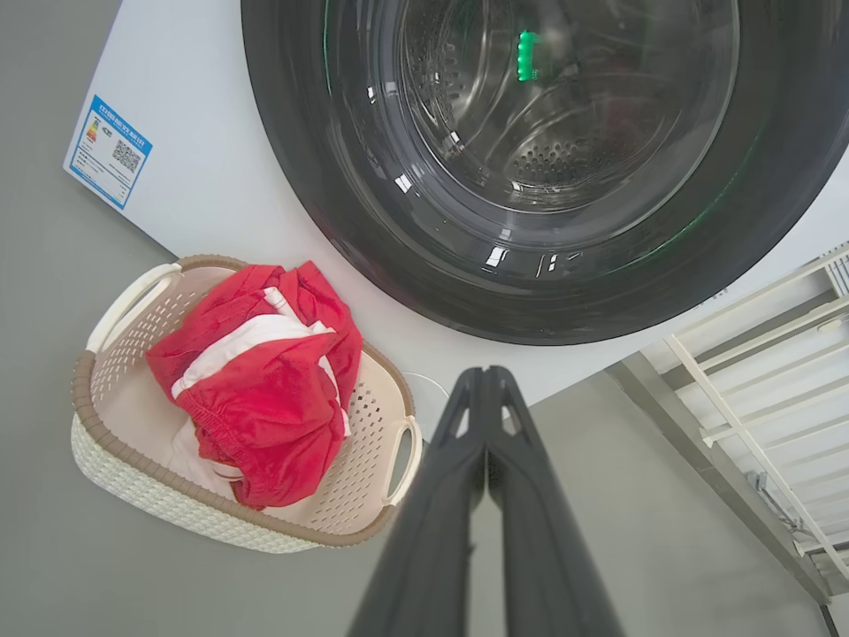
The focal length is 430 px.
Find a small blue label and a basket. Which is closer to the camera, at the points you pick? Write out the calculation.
Small blue label: pixel (113, 149), depth ≈ 43.4 cm
Basket: pixel (128, 421), depth ≈ 37.9 cm
Comparison: 37.9 < 43.4
Answer: basket
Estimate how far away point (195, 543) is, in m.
0.395
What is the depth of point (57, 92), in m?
0.505
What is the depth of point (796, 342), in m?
1.539
